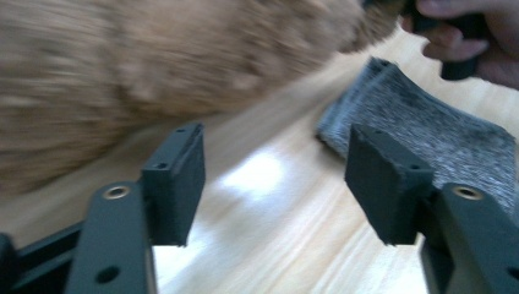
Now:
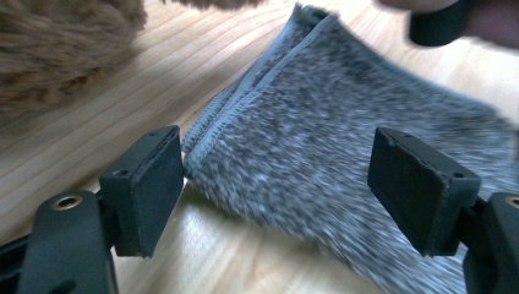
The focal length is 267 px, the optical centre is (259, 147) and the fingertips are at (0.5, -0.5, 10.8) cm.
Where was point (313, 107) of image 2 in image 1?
[386, 116]
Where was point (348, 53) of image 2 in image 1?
[403, 87]
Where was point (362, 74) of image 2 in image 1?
[412, 100]
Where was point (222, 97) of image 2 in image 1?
[336, 104]
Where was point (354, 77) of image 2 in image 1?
[406, 102]
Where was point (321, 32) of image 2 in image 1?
[386, 74]
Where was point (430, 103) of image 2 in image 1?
[458, 121]
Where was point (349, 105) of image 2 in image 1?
[406, 118]
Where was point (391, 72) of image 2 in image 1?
[431, 101]
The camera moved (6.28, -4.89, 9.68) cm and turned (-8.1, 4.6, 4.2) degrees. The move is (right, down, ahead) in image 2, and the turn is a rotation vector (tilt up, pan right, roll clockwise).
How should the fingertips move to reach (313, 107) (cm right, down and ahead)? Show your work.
Same point in image 1: (386, 116)
Lens distortion: small
Corrected for the turn = (386, 116) rotated by (8.1, -4.6, -4.2) degrees = (360, 70)
Shift in x = 360 - 313 = 47 px
Pixels from centre = 360 - 259 = 101 px
Depth = (focal length * move right - pixels from centre * move ahead) / shift = (267 * 6.28 - 101 * 9.68) / 47 = (1676.76 - 977.68) / 47 = 699.08 / 47 = 14.9 cm
Right of the camera = (x - centre x) * depth / focal length = (313 - 259) * 14.9 / 267 = 3.0 cm
Down from the camera = (y - centre y) * depth / focal length = (107 - 147) * 14.9 / 267 = -2.2 cm
Offset = (right, down, depth) - fingertips = (3.0, -2.2, 14.9) - (0.5, -0.5, 10.8) = (2.5, -1.7, 4.1) cm
Between the fingers? no
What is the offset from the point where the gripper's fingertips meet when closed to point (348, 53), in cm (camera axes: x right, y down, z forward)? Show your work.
Same point in image 1: (403, 87)
Lens distortion: small, but there's too little parallax to triangulate reliably
Depth: about 16.2 cm
Right of the camera = (x - centre x) * depth / focal length = (348 - 259) * 16.2 / 267 = 5.4 cm
Down from the camera = (y - centre y) * depth / focal length = (53 - 147) * 16.2 / 267 = -5.7 cm
Offset = (right, down, depth) - fingertips = (5.4, -5.7, 16.2) - (0.5, -0.5, 10.8) = (4.9, -5.2, 5.4) cm
Between the fingers? no
